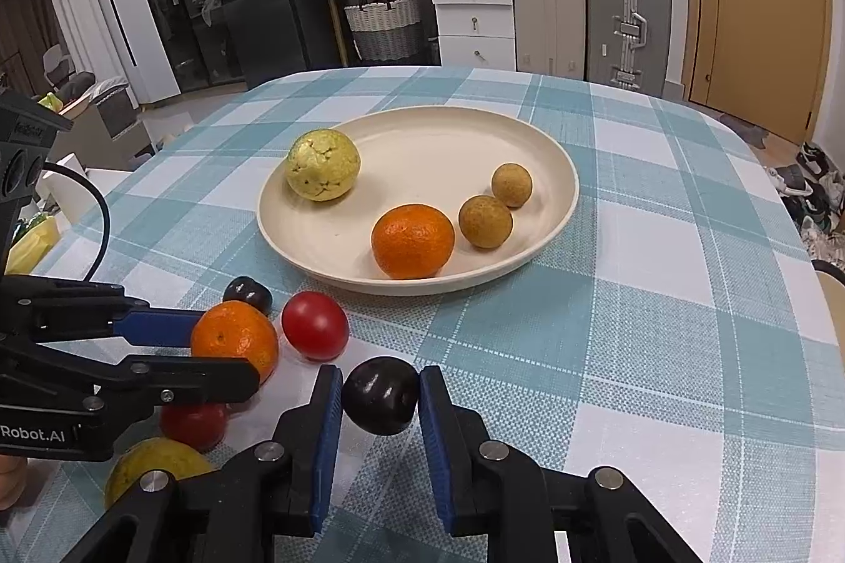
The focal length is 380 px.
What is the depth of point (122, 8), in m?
2.17
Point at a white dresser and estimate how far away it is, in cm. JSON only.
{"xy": [473, 1], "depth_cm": 133.0}
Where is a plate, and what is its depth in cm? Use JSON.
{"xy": [434, 156], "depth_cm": 28.3}
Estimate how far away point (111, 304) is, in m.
0.15
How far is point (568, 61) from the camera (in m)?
1.35
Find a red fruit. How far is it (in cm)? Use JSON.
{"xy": [316, 328], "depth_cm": 16.4}
